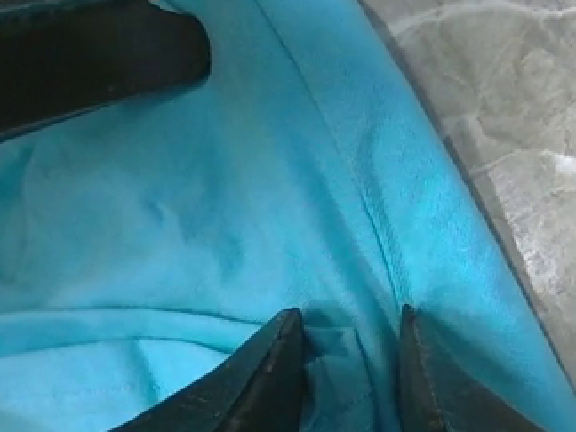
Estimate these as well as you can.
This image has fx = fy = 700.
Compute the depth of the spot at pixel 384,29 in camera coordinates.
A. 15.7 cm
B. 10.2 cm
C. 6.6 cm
A.
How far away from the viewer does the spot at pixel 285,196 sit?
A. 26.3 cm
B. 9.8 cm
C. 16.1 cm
C.
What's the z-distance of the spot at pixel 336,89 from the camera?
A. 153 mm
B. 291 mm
A.
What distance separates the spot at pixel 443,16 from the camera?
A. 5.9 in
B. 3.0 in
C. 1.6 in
A.
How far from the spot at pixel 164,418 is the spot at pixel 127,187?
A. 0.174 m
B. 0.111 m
B.
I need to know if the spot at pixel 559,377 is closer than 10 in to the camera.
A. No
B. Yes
B.
